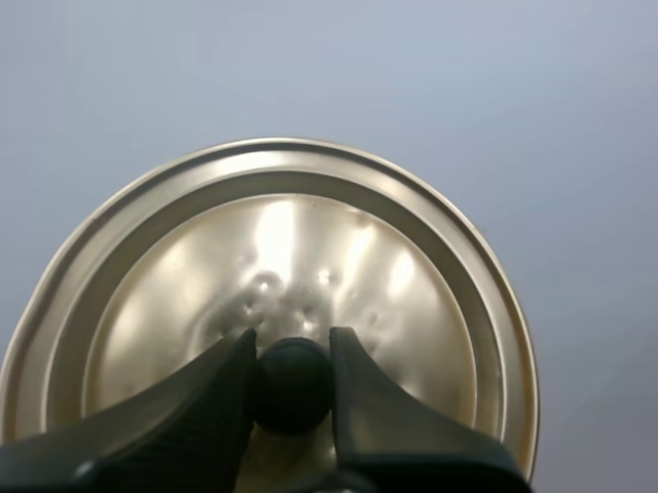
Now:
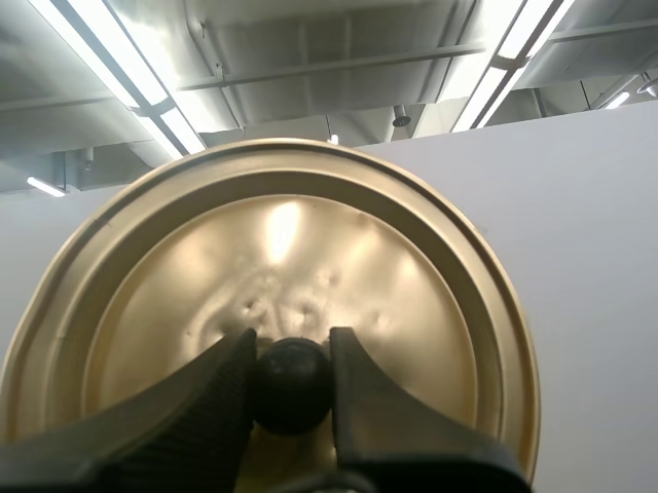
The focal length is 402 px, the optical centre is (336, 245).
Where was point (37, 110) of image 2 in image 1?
out of view
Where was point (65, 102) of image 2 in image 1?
out of view
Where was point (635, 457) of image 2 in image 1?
[629, 231]
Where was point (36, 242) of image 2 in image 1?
out of view
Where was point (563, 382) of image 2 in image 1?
[563, 151]
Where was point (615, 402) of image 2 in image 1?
[618, 173]
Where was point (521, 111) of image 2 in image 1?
out of view
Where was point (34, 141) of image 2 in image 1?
out of view
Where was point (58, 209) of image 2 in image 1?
out of view
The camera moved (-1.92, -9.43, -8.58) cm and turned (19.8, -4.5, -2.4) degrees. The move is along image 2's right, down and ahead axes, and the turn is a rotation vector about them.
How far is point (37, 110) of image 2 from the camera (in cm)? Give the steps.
In image 1: out of view, so can't triangulate
Depth: about 134.8 cm
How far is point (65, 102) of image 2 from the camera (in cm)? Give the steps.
In image 1: out of view, so can't triangulate
Depth: about 131.9 cm
